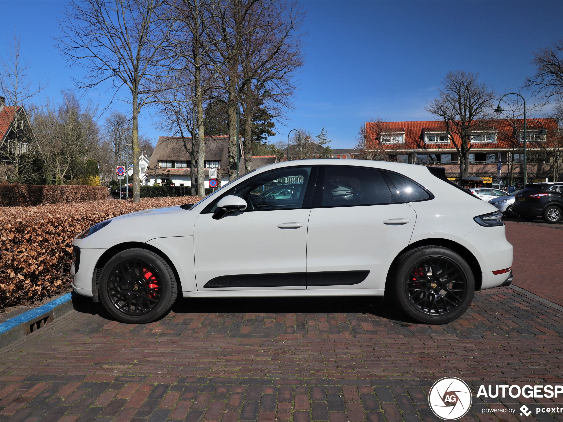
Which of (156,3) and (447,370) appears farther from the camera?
(156,3)

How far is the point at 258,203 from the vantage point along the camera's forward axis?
169 inches

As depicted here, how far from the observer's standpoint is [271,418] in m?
2.61

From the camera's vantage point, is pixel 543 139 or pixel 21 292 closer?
pixel 21 292

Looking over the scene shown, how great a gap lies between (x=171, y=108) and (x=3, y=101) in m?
8.96

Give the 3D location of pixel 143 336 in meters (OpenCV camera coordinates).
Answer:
(-1.35, 1.23, 4.00)

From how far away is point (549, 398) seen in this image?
2.88 metres

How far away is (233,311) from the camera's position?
4.81 metres

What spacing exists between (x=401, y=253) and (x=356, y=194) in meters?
0.76

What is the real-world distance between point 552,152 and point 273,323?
60031 mm

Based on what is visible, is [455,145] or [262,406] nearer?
[262,406]

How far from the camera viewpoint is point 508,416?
2670mm

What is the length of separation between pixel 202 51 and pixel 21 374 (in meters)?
14.6

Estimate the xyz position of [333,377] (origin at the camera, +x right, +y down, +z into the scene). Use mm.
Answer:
(393, 1271, 3165)

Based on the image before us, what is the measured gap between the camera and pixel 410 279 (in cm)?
422

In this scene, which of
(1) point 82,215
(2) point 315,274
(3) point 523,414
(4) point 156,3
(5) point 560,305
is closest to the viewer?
(3) point 523,414

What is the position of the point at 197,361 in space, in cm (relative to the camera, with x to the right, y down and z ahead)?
(-70, 126, 344)

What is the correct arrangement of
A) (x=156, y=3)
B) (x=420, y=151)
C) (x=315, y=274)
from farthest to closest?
(x=420, y=151)
(x=156, y=3)
(x=315, y=274)

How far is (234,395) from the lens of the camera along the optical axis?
2.89 m

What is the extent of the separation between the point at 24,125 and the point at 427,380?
30.1 meters

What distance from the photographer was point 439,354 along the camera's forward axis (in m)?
3.58

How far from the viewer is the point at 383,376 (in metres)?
3.19

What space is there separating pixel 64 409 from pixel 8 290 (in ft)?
7.58
